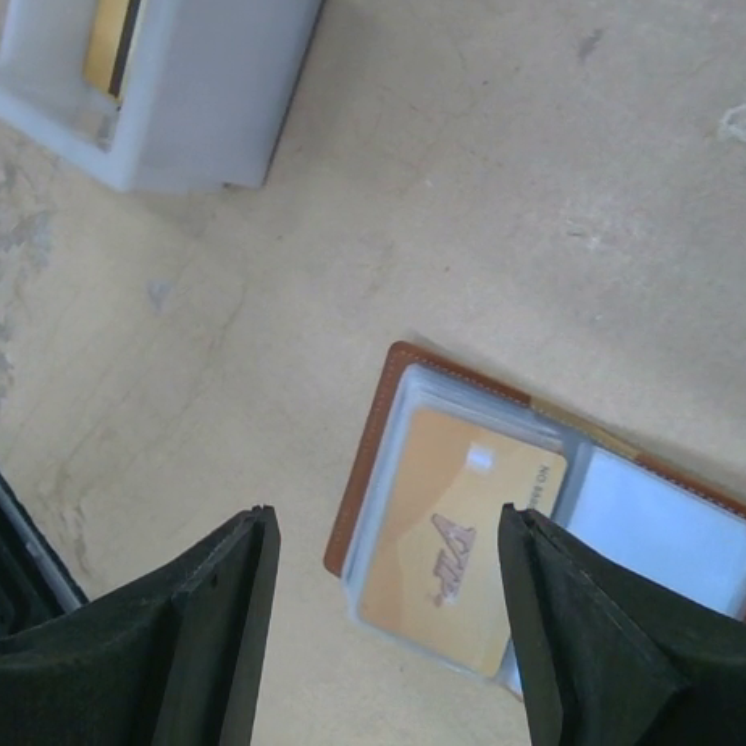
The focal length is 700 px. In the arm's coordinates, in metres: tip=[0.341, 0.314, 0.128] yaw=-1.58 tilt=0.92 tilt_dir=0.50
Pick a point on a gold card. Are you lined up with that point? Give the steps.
Gold card: at (469, 470)
Spot straight below the gripper: (551, 436)
Error right in the picture ≈ -0.026 m
Error up in the picture ≈ -0.012 m
Picture right, in the arm's axes = (cos(yaw), sin(yaw)) = (cos(-1.58), sin(-1.58)) = (-0.009, -1.000)
Picture up, in the arm's axes = (-sin(yaw), cos(yaw)) = (1.000, -0.009)
Move = error right × picture right + error up × picture up = -0.026 × (-0.009, -1.000) + (-0.012) × (1.000, -0.009) = (-0.012, 0.026) m
New position = tip + move = (0.341, 0.314) + (-0.012, 0.026) = (0.329, 0.340) m
Length of the move = √((-0.012)² + 0.026²) = 0.029 m
Lined up (within 0.02 m)? 0.029 ≥ 0.02, so no
